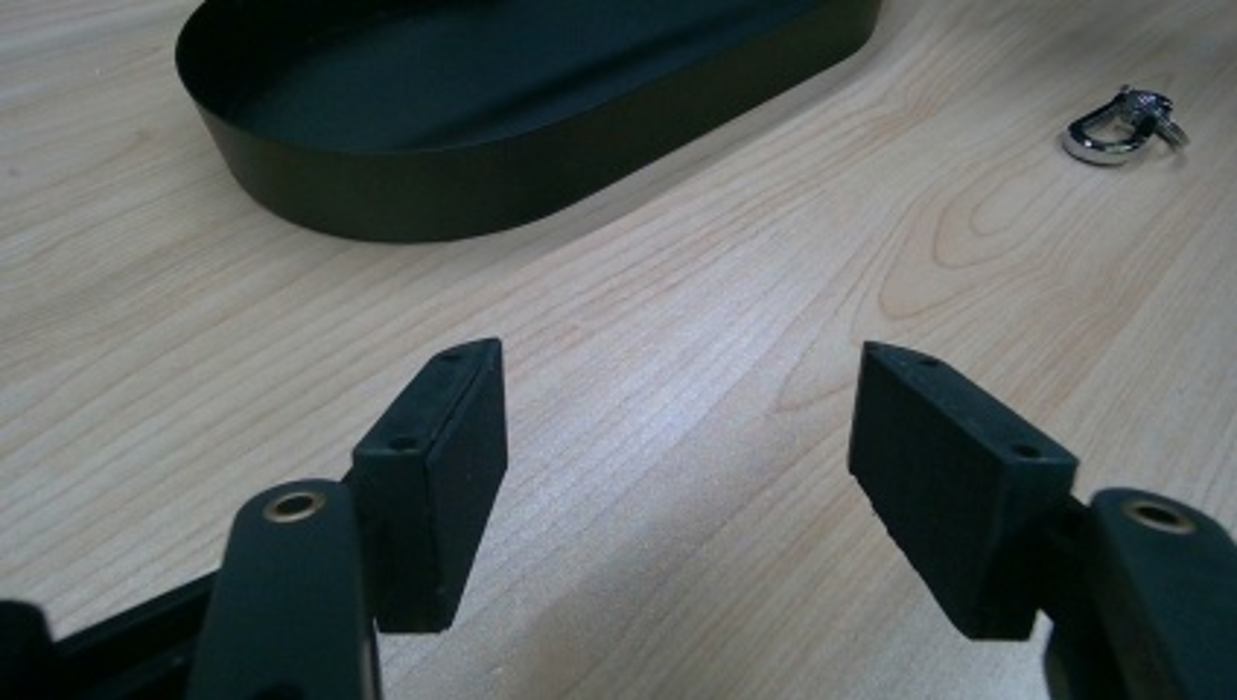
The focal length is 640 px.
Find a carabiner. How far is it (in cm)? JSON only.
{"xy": [1118, 126], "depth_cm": 23.2}
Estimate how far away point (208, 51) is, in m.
0.205
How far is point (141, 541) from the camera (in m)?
0.128
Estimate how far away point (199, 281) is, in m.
0.174
